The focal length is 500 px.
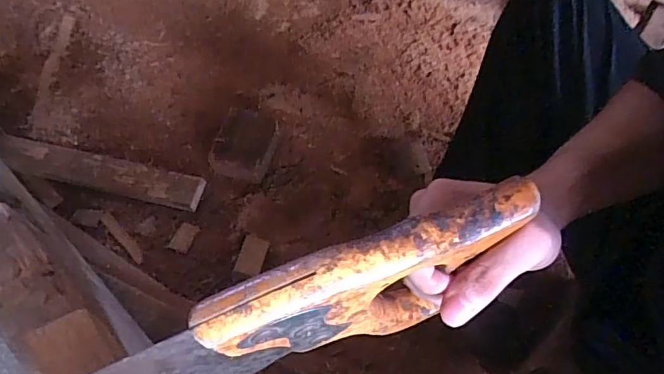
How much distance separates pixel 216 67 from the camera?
1.004 m

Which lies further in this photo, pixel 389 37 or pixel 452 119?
pixel 389 37

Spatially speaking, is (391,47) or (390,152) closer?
(390,152)

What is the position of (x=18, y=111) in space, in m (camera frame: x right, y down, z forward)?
(-0.595, -0.143, 0.947)

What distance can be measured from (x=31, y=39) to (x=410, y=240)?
112.2cm

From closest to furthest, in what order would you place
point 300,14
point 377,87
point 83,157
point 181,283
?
point 181,283, point 83,157, point 377,87, point 300,14

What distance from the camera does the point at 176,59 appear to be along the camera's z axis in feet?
3.404

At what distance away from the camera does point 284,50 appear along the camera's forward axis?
101.5cm

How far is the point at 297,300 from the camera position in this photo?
8.44 inches

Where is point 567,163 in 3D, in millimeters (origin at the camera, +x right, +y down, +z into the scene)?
(154, -16, 325)

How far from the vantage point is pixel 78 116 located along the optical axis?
941 mm

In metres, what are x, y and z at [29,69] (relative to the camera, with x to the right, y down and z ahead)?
(-0.607, -0.236, 1.000)

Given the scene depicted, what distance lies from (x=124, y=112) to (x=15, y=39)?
1.068ft

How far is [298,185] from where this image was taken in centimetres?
85.0

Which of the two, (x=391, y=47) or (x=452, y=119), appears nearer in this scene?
(x=452, y=119)

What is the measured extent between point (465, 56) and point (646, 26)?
0.994 ft

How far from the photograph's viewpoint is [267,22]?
3.493 feet

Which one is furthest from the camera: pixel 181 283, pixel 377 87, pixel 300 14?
pixel 300 14

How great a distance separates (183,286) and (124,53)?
0.561 m

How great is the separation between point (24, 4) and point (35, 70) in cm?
25.7

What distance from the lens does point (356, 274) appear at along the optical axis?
22.2 cm

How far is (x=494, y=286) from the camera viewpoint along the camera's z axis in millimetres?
250

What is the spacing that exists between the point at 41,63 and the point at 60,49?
0.054 meters
